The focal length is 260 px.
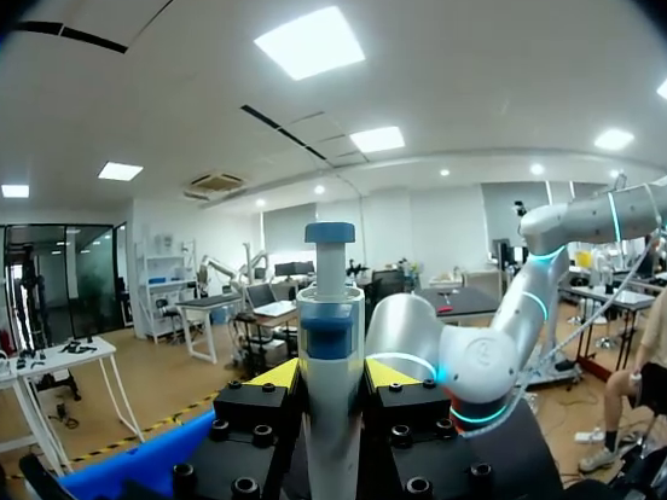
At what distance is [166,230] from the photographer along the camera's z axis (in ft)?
13.909

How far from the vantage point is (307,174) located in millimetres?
4151

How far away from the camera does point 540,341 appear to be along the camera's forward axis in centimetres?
216.6

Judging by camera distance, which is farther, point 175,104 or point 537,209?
point 175,104

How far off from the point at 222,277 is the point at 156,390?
11.216 ft

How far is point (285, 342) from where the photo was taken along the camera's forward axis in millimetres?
2635

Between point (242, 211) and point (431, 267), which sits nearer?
point (431, 267)

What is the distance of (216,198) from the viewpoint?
15.938ft

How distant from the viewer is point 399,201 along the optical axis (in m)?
5.093

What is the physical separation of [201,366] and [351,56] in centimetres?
344.6

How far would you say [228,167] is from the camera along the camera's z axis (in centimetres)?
341.2

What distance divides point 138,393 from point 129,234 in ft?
10.532

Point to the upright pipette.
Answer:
(330,326)

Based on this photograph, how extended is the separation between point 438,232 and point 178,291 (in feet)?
17.047

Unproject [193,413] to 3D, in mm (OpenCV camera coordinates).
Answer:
(-1159, 1340, 1570)

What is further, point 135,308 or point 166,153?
point 135,308

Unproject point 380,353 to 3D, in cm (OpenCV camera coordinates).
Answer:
(5.5, 12.0, 27.8)

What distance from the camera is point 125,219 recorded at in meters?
3.803
